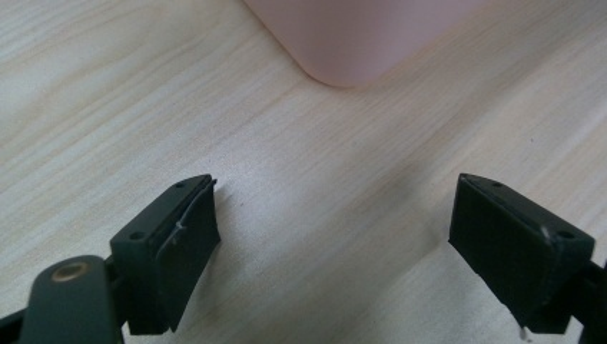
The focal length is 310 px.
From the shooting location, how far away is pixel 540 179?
0.386 feet

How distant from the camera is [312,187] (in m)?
0.11

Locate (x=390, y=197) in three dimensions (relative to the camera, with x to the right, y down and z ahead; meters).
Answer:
(0.032, 0.009, 0.111)

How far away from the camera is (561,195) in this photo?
0.382ft

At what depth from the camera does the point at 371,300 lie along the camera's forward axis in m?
0.10

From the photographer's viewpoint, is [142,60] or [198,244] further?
[142,60]

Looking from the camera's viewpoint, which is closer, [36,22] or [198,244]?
[198,244]

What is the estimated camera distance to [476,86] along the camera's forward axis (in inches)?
4.95

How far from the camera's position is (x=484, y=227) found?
0.256ft

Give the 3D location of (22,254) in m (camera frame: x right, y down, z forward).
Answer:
(-0.088, 0.026, 0.097)

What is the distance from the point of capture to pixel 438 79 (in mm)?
125

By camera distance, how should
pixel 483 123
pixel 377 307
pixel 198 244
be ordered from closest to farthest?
1. pixel 198 244
2. pixel 377 307
3. pixel 483 123

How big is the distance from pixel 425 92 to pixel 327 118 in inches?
1.65

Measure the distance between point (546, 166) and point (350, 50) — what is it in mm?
91

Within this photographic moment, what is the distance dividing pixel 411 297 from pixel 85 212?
0.11 m

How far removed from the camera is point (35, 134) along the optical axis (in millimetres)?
106

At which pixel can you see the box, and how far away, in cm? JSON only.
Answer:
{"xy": [358, 43], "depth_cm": 9.2}
